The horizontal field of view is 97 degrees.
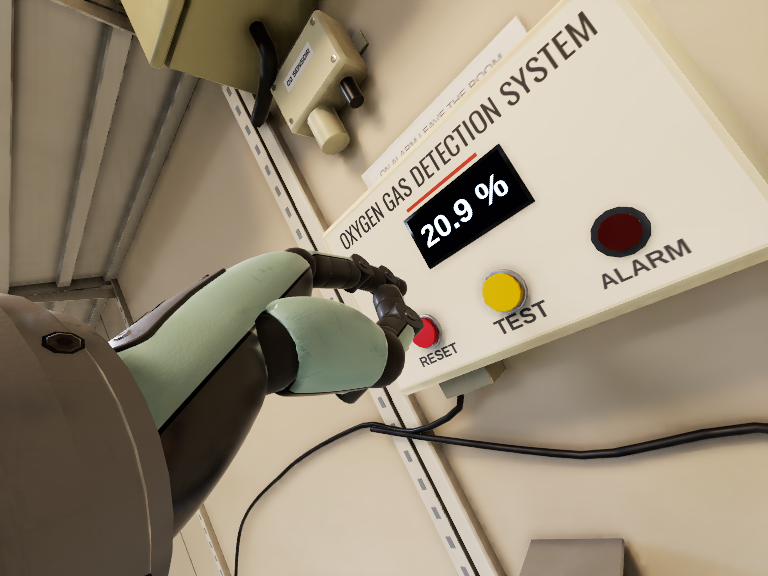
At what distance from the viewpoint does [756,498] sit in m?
0.28

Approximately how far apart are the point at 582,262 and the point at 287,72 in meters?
0.42

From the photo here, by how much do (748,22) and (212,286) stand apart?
0.38m

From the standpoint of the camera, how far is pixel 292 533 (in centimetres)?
72.5

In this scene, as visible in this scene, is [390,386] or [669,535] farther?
[390,386]

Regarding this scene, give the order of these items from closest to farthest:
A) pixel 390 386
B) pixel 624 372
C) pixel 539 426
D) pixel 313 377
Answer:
pixel 313 377 → pixel 624 372 → pixel 539 426 → pixel 390 386

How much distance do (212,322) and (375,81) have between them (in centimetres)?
43.9

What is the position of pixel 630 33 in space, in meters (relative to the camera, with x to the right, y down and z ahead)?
(0.144, -0.148, 0.199)

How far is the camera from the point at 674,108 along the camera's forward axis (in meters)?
0.19

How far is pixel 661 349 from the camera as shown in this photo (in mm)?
297

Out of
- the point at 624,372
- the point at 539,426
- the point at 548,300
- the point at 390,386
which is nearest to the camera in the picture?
the point at 548,300

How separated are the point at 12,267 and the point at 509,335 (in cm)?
122.3

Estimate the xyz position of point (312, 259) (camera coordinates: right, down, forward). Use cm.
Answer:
(-2.6, -1.0, 12.4)

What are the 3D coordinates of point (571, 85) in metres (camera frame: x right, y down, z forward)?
(0.121, -0.131, 0.220)

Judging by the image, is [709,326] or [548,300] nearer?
[548,300]

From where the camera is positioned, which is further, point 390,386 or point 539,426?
point 390,386

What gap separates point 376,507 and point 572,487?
0.32 metres

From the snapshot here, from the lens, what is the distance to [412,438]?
44.6 centimetres

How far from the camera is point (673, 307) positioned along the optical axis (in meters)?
0.29

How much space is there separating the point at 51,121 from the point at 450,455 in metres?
0.86

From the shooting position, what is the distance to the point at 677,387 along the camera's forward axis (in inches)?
11.60

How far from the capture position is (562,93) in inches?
8.81

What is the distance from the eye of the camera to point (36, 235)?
0.82m
